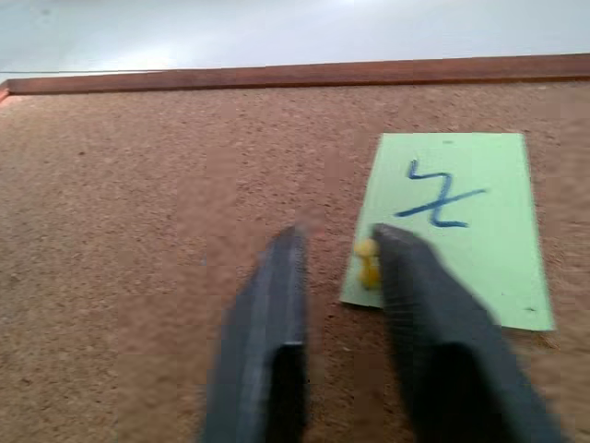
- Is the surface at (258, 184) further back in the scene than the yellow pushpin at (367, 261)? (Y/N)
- Y.
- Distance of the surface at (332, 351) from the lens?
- 0.096 metres.
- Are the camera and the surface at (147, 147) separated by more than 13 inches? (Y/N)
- N.
